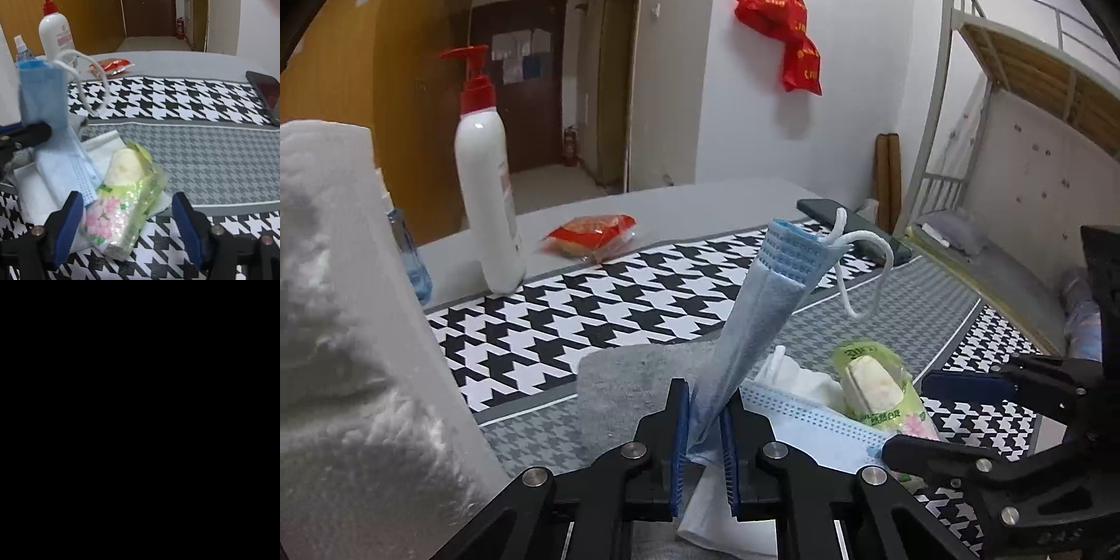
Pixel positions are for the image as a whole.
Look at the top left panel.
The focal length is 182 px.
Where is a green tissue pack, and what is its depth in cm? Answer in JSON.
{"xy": [126, 204], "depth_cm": 12.0}
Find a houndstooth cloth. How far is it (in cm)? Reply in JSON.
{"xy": [230, 159], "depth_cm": 16.8}
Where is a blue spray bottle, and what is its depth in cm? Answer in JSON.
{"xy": [23, 50], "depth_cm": 30.6}
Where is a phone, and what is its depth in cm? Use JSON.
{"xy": [277, 103], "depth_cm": 20.7}
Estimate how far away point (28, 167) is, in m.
0.160
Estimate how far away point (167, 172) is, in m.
0.170
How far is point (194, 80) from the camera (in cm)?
28.3
